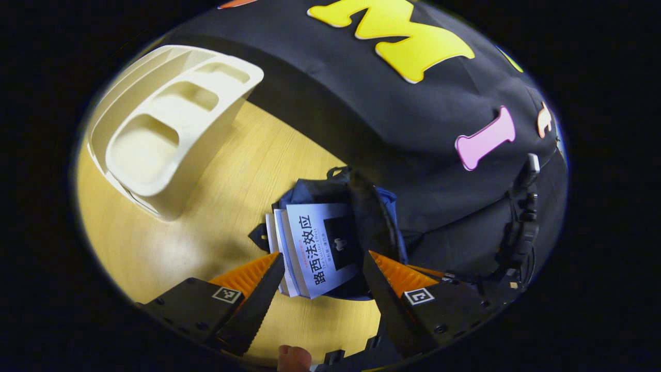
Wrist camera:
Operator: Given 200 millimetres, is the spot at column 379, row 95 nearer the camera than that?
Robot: Nope.
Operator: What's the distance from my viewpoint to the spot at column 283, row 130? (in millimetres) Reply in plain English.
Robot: Along the camera's viewing axis, the spot at column 283, row 130 is 397 millimetres out.
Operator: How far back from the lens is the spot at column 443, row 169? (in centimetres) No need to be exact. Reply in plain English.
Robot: The depth of the spot at column 443, row 169 is 45 centimetres.
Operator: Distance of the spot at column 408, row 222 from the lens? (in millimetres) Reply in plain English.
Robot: Measured from the camera, the spot at column 408, row 222 is 650 millimetres away.
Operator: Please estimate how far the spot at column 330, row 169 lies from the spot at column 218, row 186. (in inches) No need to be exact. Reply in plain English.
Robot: Measured point to point, the spot at column 330, row 169 and the spot at column 218, row 186 are 12 inches apart.
